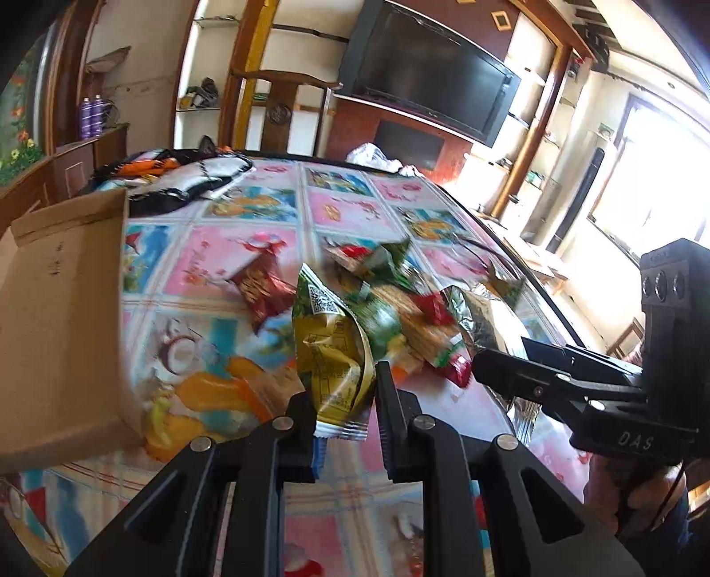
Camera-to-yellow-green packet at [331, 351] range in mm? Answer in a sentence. In camera coordinates, the yellow-green packet at [331, 351] has a depth of 100mm.
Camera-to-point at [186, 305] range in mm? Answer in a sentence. In camera coordinates, the point at [186, 305] has a depth of 195mm.
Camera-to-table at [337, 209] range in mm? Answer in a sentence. In camera coordinates, the table at [337, 209] has a depth of 402mm.
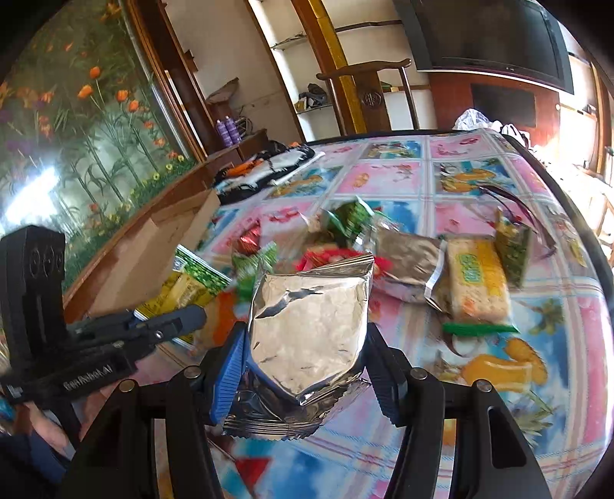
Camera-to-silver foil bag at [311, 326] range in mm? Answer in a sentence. In camera coordinates, the silver foil bag at [311, 326] has a depth of 102mm.
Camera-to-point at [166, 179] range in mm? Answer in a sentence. In camera coordinates, the point at [166, 179] has a depth of 1170mm.
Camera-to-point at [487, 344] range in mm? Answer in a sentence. In camera coordinates, the point at [487, 344] has a depth of 123mm.
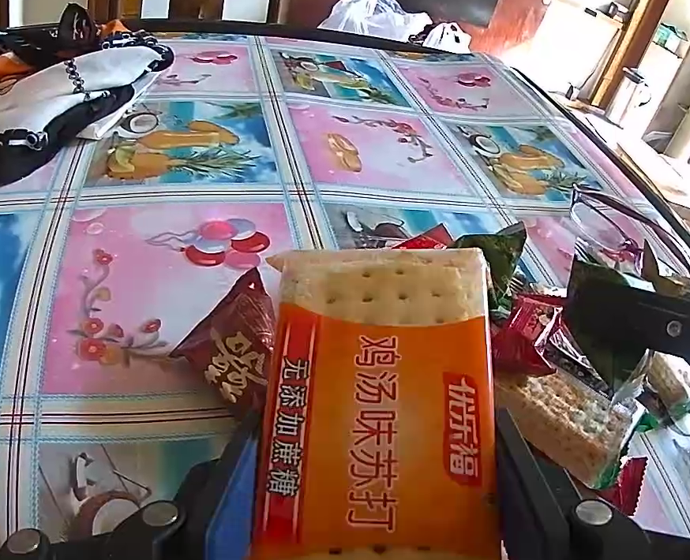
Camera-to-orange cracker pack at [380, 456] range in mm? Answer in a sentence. In camera coordinates, the orange cracker pack at [380, 456] has a depth of 99mm.
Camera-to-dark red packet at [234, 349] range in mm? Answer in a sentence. In camera coordinates, the dark red packet at [234, 349] has a depth of 175mm.
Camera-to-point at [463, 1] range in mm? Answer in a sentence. In camera coordinates, the point at [463, 1] has a depth of 1576mm.
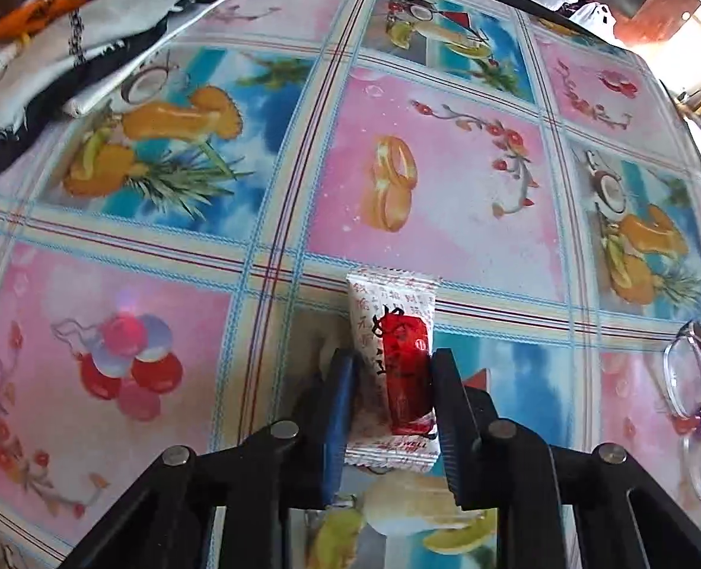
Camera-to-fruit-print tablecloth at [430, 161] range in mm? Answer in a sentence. In camera coordinates, the fruit-print tablecloth at [430, 161] has a depth of 171mm.
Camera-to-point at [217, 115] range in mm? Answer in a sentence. In camera coordinates, the point at [217, 115] has a depth of 162mm.
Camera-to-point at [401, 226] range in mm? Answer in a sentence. In camera coordinates, the point at [401, 226] has a depth of 156mm.
